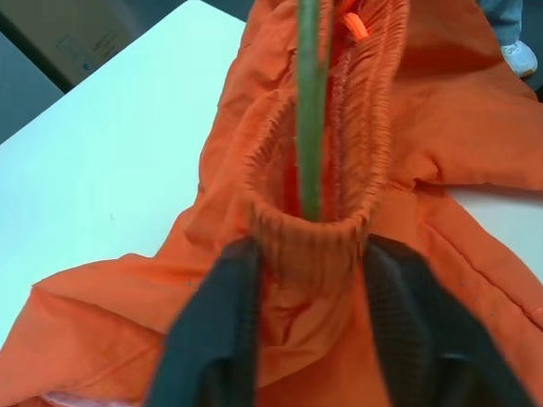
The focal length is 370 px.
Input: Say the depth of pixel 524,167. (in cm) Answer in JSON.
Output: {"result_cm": 15.5}
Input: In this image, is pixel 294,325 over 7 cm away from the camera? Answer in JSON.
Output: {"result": true}
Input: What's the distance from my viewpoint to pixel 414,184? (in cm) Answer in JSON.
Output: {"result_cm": 17.3}
